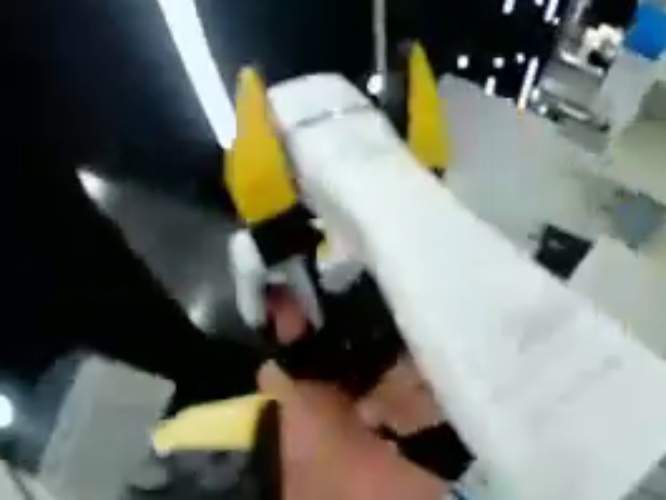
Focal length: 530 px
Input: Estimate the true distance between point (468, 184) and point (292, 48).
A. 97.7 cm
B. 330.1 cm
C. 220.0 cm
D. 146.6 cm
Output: C
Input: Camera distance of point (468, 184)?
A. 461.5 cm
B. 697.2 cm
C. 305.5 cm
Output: A
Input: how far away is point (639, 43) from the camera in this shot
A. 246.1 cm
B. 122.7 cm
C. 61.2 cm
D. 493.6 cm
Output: A
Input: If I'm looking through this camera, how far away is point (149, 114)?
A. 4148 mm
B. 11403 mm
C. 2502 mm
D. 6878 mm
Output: C
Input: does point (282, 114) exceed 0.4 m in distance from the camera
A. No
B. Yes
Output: A
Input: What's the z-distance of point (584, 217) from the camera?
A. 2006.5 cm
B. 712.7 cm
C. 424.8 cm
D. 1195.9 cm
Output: C
